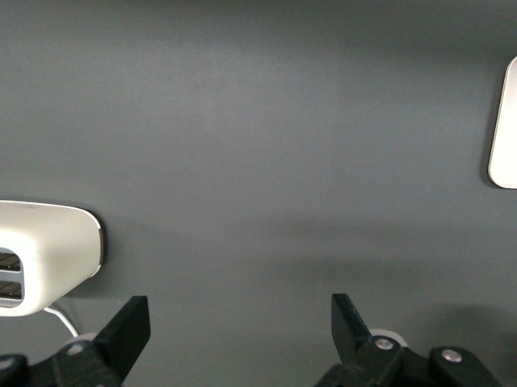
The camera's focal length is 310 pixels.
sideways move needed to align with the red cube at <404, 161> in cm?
not visible
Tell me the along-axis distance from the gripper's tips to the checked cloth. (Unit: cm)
not visible
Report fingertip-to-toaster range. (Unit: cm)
~39.8cm
